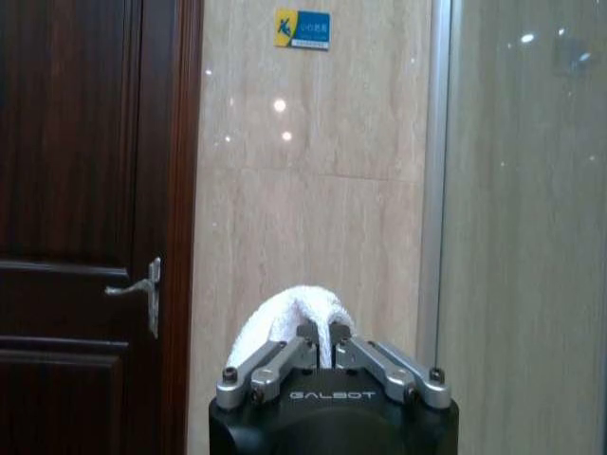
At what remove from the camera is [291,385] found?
0.14 metres

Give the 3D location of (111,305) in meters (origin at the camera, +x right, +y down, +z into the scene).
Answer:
(-0.500, 0.139, 0.775)

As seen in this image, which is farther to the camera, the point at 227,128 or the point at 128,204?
the point at 128,204

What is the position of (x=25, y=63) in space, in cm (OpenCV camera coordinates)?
(-70.3, -31.6, 75.9)

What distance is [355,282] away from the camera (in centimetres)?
69.3

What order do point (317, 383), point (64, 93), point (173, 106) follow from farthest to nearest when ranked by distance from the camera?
point (64, 93)
point (173, 106)
point (317, 383)

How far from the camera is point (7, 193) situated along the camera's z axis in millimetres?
762

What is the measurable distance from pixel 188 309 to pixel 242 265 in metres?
0.14

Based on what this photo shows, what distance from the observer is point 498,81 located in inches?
28.01

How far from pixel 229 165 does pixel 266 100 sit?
13.6cm

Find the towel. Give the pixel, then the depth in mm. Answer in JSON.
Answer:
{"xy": [289, 318], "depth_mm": 215}

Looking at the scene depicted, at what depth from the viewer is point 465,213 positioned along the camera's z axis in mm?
656

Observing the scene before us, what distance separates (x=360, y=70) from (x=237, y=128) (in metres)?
0.29

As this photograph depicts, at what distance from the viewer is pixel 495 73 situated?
711 mm

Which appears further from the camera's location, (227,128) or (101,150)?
(101,150)

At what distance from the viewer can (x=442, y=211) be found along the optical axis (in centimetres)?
66.7

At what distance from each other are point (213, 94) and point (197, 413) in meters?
0.54

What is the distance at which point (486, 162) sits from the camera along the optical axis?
717 mm
